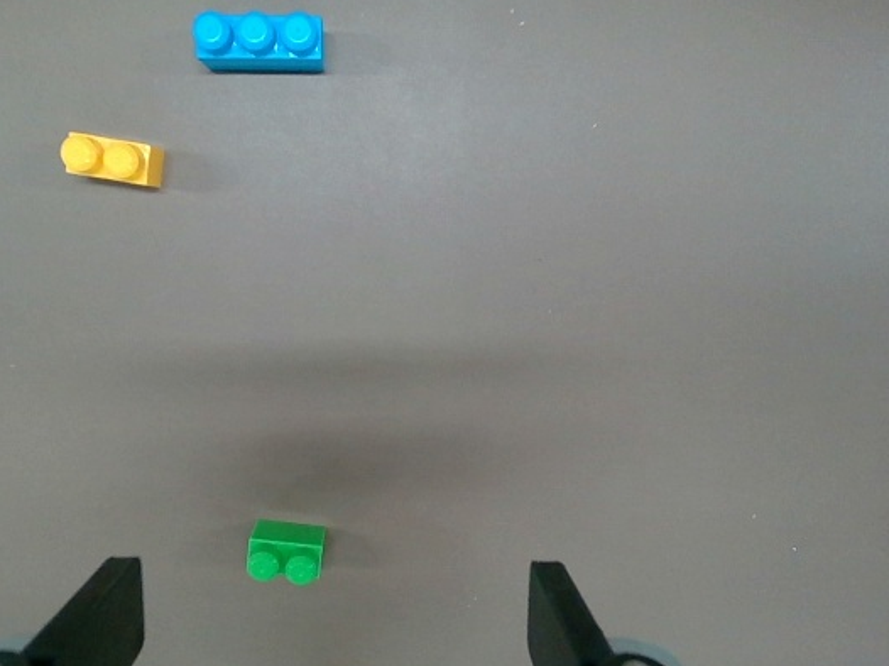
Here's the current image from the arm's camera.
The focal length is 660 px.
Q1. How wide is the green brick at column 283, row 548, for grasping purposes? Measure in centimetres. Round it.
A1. 4 centimetres

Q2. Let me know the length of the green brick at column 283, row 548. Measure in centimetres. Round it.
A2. 6 centimetres

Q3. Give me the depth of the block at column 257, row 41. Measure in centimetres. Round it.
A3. 47 centimetres

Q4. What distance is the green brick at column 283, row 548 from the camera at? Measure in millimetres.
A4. 560 millimetres

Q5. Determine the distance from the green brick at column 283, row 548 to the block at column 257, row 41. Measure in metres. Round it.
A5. 0.41 metres

